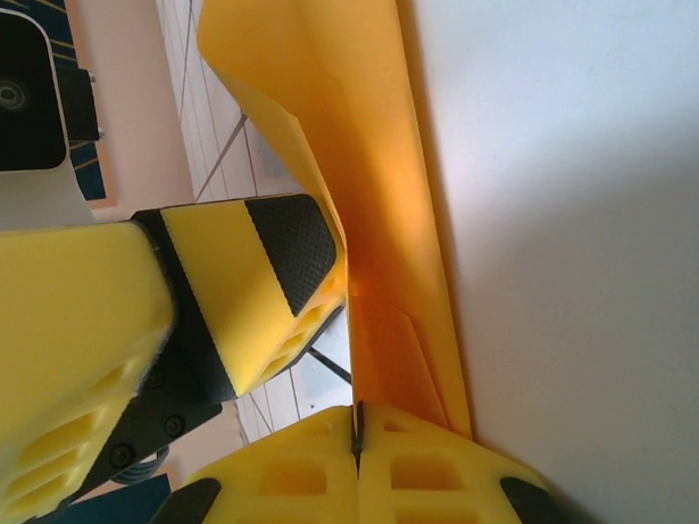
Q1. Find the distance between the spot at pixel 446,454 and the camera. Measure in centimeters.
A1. 7.0 cm from the camera.

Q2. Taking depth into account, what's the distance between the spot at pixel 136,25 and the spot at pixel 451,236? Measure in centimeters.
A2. They're about 67.3 cm apart.

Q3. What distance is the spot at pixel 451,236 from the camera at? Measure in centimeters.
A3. It's 7.3 cm away.

